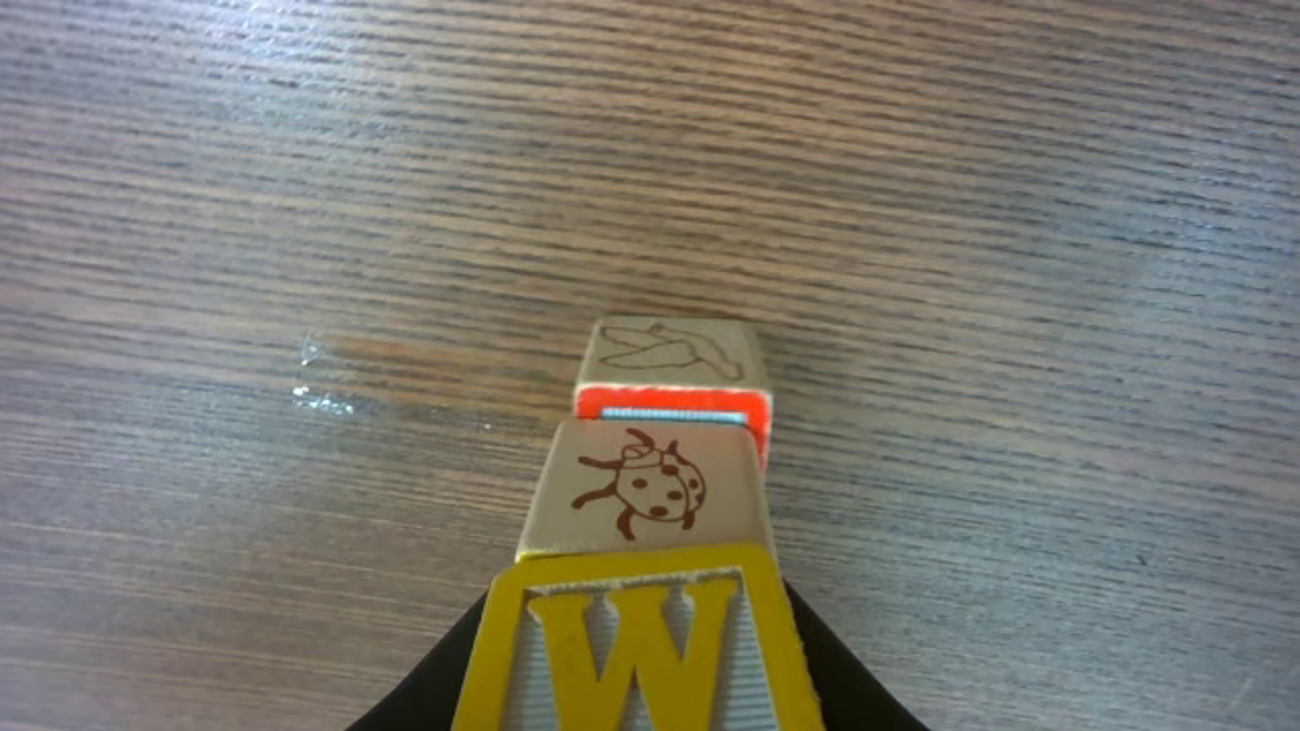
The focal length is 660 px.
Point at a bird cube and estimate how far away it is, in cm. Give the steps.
Position in the image: (671, 366)
Opposite edges: (587, 351), (770, 396)
Span in pixels = sqrt((770 - 587)^2 + (396 - 351)^2) = 188 px
Physical span: about 3.1 cm
Depth = focal length * physical span / span in pixels = 660 * 3.1 / 188 = 10.9 cm
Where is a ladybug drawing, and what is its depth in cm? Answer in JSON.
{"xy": [657, 486], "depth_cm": 8.4}
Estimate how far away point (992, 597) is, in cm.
14.9
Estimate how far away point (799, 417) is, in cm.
13.3
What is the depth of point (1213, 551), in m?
0.14
